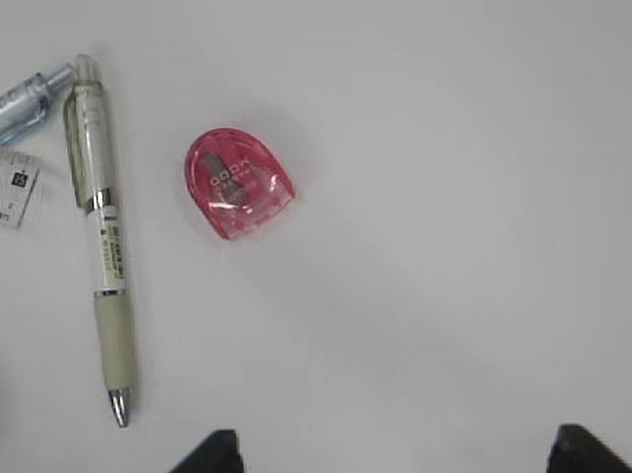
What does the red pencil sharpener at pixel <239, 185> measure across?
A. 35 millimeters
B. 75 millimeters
A
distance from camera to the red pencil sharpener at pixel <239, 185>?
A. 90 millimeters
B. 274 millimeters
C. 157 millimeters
B
